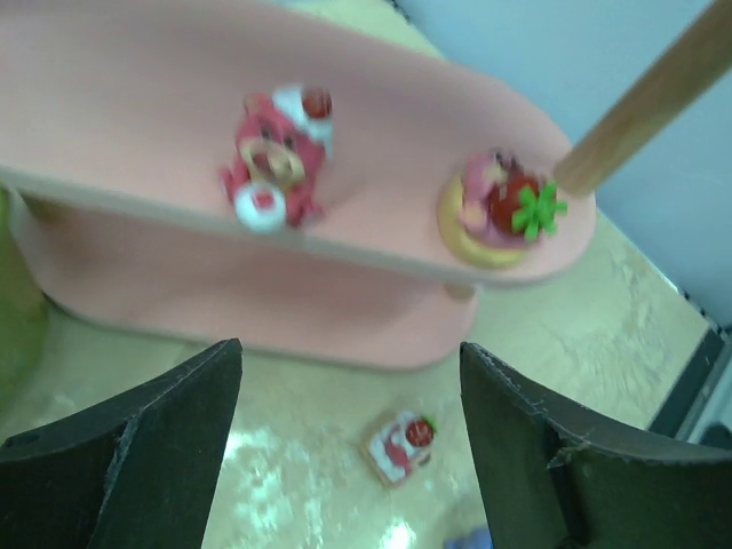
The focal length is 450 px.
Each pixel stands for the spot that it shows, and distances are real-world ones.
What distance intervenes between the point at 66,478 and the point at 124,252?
0.33 m

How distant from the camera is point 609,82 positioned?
0.59m

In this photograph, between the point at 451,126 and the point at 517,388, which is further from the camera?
the point at 451,126

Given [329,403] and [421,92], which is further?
[329,403]

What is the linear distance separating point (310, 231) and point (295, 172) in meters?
0.04

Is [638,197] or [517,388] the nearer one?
[517,388]

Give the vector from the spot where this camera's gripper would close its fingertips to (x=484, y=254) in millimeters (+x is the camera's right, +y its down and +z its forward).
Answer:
(65, -37, 80)

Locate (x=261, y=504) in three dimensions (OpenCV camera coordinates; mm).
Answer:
(-82, 166, 324)

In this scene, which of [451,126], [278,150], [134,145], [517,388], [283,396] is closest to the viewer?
[517,388]

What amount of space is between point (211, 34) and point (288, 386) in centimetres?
26.0

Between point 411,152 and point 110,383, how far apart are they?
276 mm

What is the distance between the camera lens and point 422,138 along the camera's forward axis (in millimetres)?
275

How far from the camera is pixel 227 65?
9.95 inches

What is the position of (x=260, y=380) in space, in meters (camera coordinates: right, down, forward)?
(-0.093, 0.084, 0.366)

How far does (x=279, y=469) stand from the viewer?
33.9 cm

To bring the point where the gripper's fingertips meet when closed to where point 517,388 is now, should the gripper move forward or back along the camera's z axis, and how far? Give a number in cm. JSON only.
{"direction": "back", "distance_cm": 4.7}

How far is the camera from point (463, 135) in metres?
0.29

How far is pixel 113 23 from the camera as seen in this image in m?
0.24

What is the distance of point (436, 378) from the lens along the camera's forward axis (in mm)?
418

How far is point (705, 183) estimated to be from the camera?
0.56m

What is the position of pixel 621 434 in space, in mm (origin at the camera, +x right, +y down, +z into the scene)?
(43, 27, 76)

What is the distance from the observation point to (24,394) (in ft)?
1.02

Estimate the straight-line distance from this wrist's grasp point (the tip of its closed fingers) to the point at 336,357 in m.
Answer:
0.22

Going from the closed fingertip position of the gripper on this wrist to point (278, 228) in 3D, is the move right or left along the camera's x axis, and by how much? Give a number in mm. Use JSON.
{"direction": "left", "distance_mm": 34}

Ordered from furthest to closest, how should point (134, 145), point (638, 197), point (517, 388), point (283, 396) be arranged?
1. point (638, 197)
2. point (283, 396)
3. point (134, 145)
4. point (517, 388)

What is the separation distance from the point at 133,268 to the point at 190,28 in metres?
0.18

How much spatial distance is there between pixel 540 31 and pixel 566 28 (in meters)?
0.04
